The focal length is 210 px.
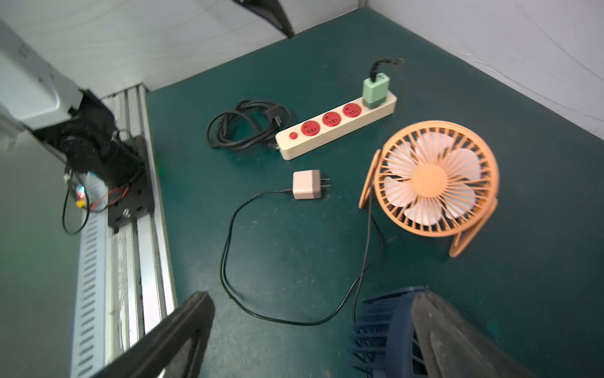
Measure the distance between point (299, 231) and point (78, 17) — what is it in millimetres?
658

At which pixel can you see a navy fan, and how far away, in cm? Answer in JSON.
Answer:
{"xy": [382, 328], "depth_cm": 18.3}

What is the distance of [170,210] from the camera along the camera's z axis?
37.5 centimetres

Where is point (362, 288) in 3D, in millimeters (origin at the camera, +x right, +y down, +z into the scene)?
(76, 130, 288)

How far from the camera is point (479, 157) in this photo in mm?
254

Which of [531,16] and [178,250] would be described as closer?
[178,250]

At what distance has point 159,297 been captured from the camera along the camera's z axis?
0.30 m

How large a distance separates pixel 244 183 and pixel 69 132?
244 mm

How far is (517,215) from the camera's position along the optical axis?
323 millimetres

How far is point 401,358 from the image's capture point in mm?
148

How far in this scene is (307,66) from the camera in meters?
0.59

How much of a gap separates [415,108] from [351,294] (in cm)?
39.0

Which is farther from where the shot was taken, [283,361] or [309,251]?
[309,251]

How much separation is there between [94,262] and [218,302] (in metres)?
0.22

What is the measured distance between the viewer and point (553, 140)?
0.39m

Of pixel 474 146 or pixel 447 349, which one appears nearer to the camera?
pixel 447 349

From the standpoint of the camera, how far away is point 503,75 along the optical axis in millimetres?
469

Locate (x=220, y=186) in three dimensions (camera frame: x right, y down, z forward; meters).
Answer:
(-0.161, 0.003, 0.393)
